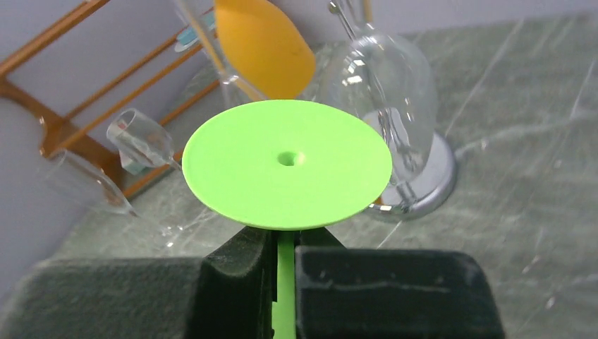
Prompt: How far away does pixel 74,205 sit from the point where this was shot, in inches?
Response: 27.4in

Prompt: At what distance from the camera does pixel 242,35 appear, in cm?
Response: 28.0cm

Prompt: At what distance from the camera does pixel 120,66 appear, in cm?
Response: 73.5cm

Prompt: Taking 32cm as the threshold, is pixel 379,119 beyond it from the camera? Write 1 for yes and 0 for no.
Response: 0

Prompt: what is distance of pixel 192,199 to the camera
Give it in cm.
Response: 56.6cm

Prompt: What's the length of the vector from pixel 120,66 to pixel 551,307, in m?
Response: 0.893m

